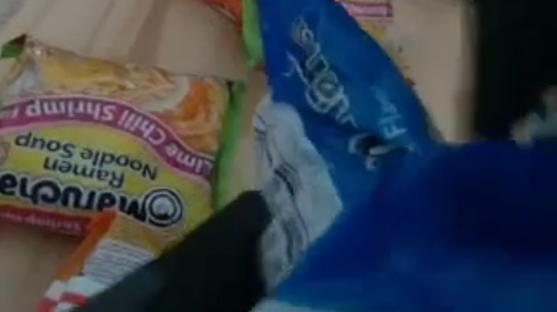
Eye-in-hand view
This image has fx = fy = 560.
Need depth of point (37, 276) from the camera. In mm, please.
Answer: 277 mm
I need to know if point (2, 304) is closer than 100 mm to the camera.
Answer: Nope
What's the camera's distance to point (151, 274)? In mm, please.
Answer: 73 mm
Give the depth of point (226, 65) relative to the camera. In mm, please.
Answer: 409 mm
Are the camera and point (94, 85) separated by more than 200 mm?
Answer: Yep
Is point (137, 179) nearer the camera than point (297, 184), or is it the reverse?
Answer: Point (297, 184)
